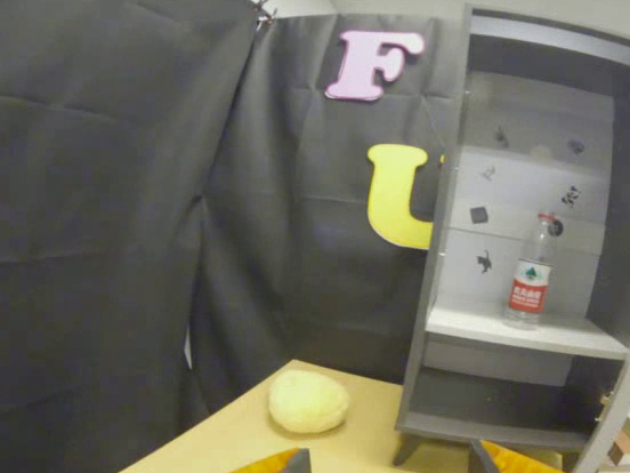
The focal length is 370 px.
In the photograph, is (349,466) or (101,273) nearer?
(349,466)

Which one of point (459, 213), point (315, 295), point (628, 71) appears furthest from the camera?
point (315, 295)

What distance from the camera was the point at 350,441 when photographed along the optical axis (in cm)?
67.8

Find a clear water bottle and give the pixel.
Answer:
(528, 272)

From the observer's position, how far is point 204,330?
1215mm

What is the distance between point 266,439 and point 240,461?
98 millimetres

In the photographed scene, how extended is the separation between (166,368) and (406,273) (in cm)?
83.8

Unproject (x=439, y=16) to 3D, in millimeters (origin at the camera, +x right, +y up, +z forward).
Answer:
(377, 892, 1010)

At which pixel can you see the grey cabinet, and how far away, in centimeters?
[460,392], 66.1 centimeters

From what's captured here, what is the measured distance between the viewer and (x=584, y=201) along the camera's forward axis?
0.68m

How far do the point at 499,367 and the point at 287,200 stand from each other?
0.81 metres

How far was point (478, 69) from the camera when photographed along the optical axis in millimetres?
749

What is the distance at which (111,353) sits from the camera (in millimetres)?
874

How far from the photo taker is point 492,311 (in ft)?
2.18

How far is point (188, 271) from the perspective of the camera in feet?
3.79

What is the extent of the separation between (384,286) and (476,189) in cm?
40.6

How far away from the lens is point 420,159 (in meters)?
0.99

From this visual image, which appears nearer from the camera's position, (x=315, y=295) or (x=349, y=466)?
(x=349, y=466)

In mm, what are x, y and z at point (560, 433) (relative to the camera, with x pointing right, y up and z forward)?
(430, -404, 456)
